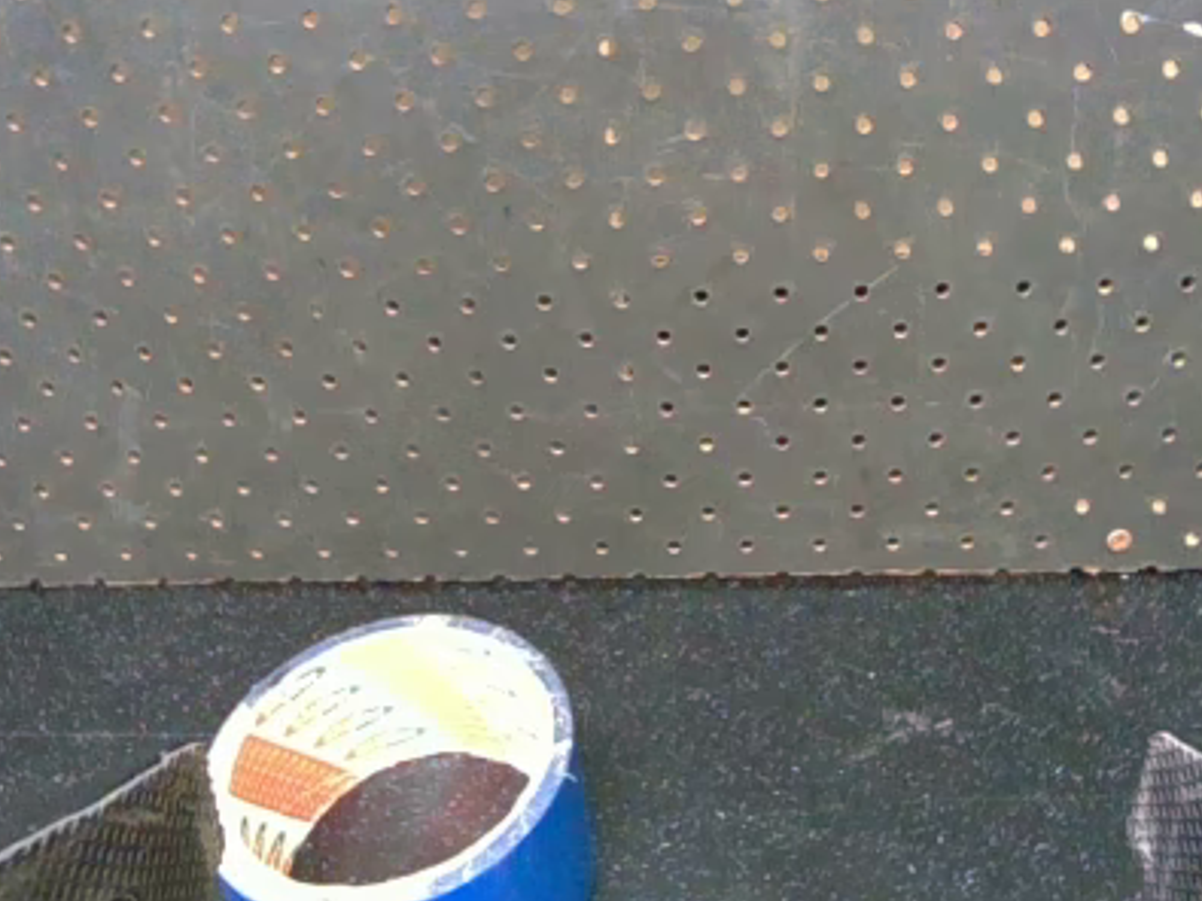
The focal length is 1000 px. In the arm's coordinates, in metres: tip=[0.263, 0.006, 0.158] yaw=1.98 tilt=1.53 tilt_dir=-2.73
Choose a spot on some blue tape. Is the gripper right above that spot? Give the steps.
Blue tape: pixel (406, 802)
Where the gripper would land: below the picture
Offset right in the picture ~ -0.087 m
Offset up in the picture ~ 0.123 m
Picture right, in the arm's axes = (cos(yaw), sin(yaw)) = (cos(1.98), sin(1.98)) = (-0.398, 0.917)
Picture up, in the arm's axes = (-sin(yaw), cos(yaw)) = (-0.917, -0.398)
Move = offset right * picture right + offset up * picture up = -0.087 * (-0.398, 0.917) + 0.123 * (-0.917, -0.398) = (-0.078, -0.129) m
Goal = tip + move = (0.263, 0.006) + (-0.078, -0.129) = (0.185, -0.123) m
Length of the move = sqrt((-0.078)**2 + (-0.129)**2) = 0.151 m
Lined up (within 0.02 m)? 0.151 >= 0.02, so no
